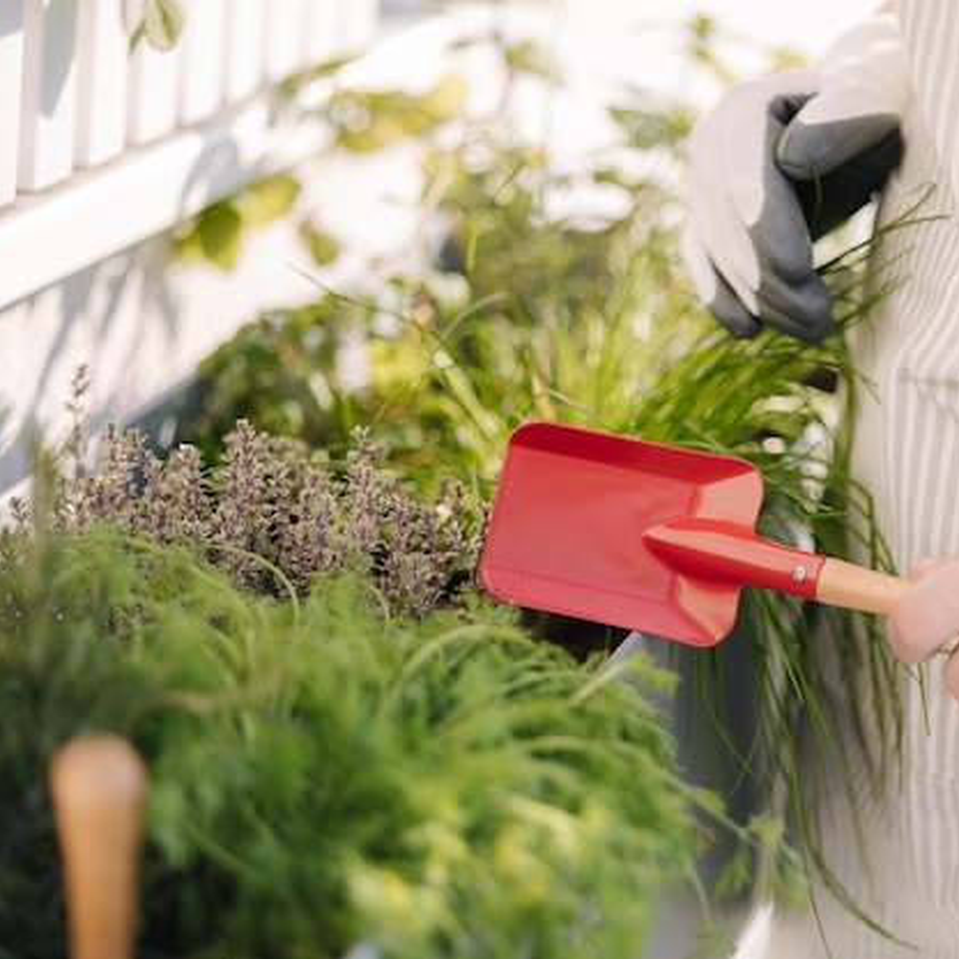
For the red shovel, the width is 79 mm.
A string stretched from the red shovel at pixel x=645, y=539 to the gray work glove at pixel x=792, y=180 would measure 221 mm.
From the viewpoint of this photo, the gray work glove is 1200 mm away.
